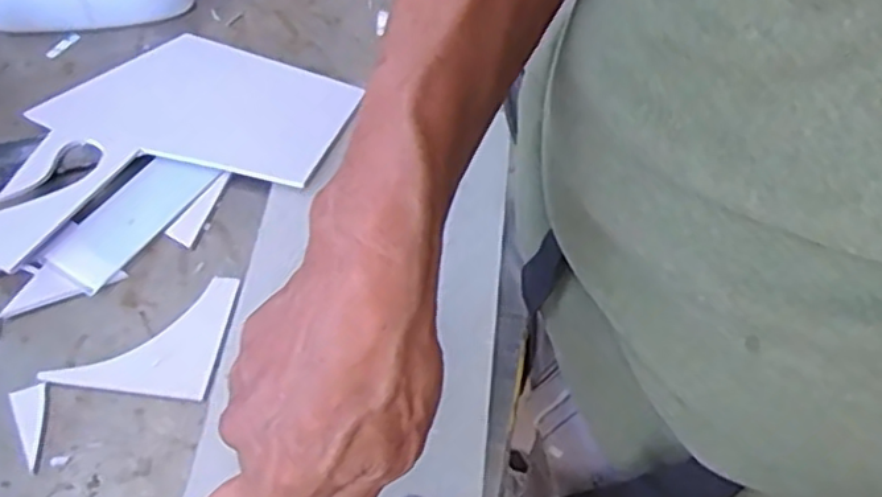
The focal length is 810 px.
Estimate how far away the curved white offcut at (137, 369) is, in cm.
42.4
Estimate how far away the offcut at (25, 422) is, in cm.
39.6
